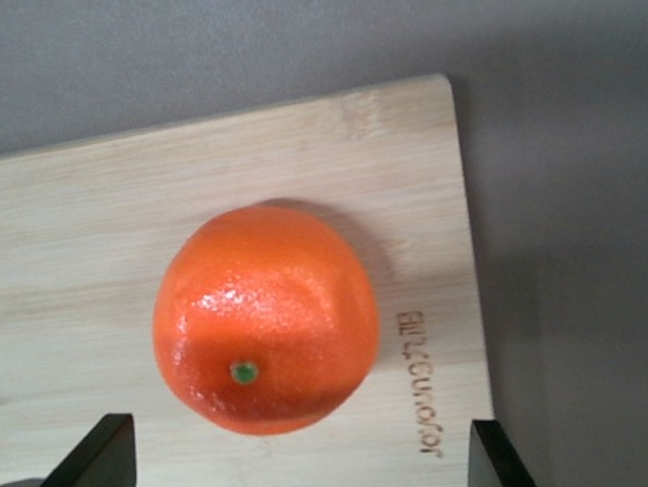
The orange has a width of 0.072 m.
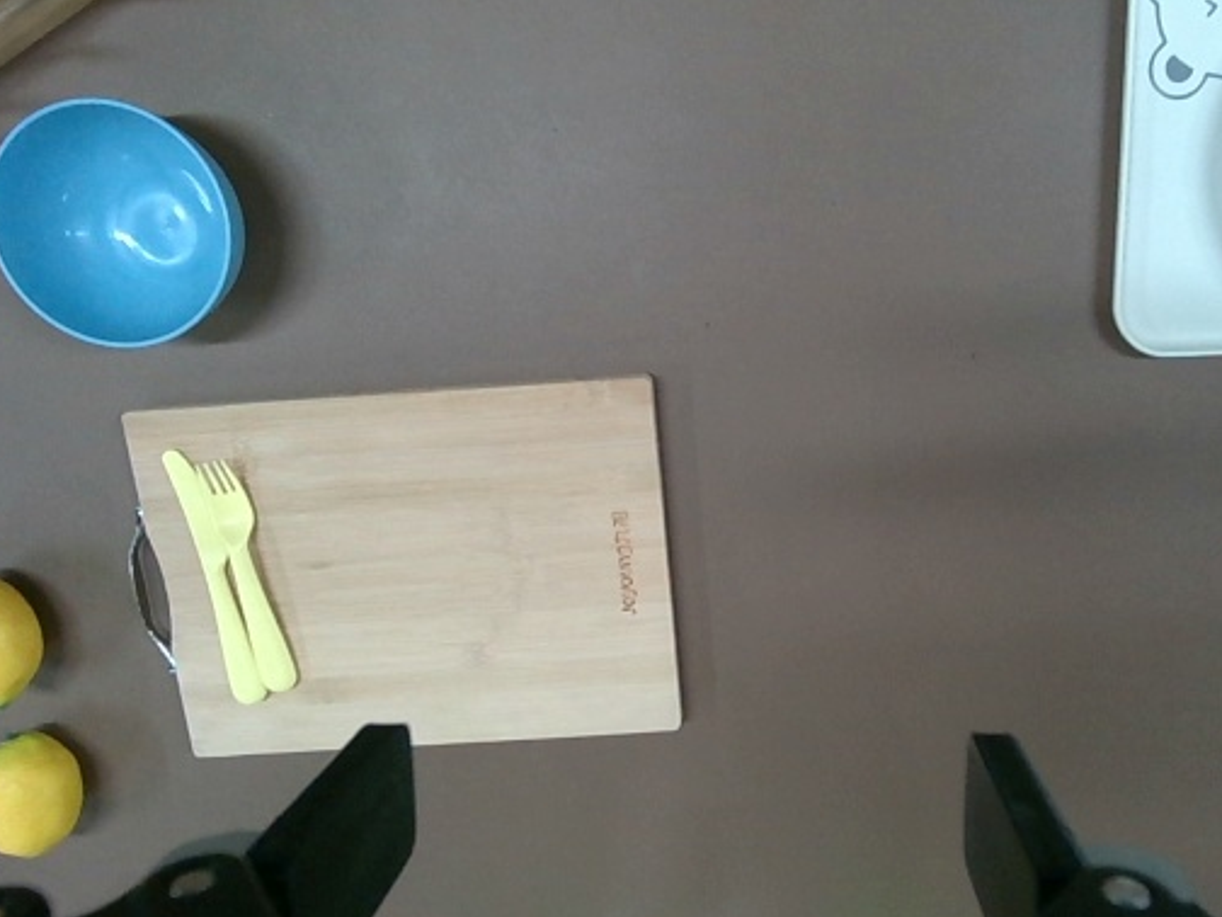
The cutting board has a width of 0.324 m.
